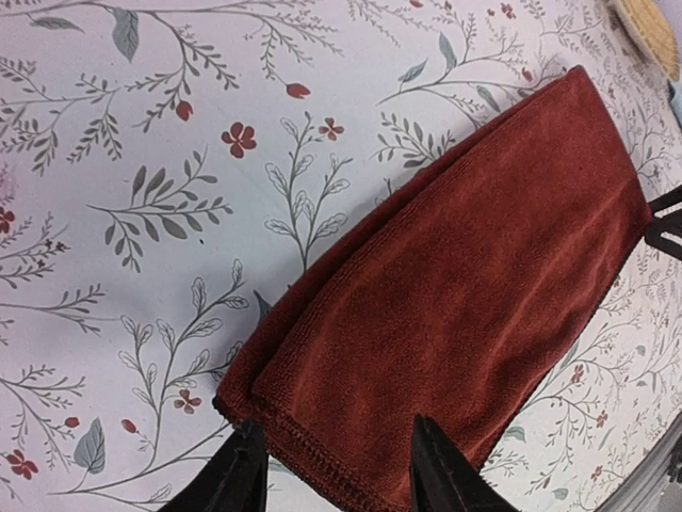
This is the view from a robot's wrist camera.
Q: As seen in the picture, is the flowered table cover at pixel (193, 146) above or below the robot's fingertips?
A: In the picture, the flowered table cover at pixel (193, 146) is above the robot's fingertips.
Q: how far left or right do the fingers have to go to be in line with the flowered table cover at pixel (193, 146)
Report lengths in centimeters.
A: I'd say 6.8 cm left.
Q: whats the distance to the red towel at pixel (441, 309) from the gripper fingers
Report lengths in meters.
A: It's 0.097 m.
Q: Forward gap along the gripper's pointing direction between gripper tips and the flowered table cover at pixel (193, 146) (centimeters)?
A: About 9.7 cm.
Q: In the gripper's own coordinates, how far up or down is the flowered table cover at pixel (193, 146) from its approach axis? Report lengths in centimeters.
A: Go 6.4 cm up.
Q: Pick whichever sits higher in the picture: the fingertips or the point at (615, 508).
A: The fingertips are higher in the picture.
